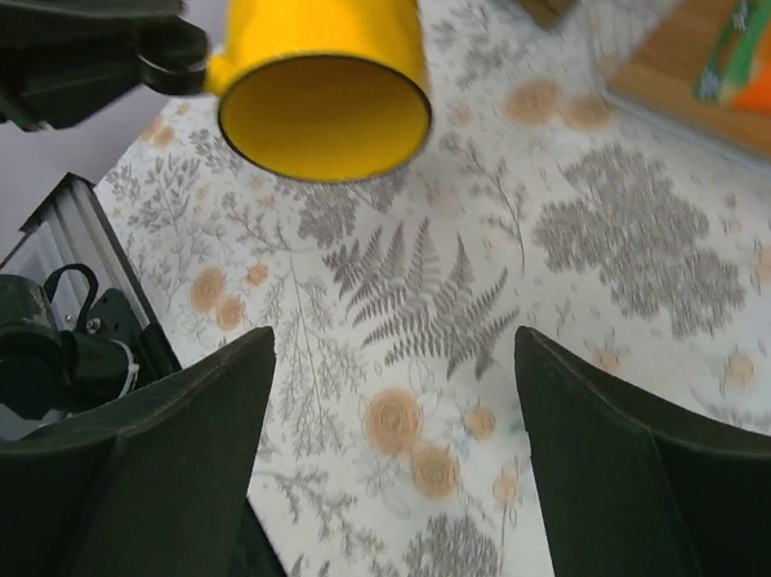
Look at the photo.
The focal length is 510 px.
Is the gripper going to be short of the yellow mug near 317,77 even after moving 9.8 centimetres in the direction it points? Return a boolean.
true

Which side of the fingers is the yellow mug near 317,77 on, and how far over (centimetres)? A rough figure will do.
left by 4

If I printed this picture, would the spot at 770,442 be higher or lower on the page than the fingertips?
lower

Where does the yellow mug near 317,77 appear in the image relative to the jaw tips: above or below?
above

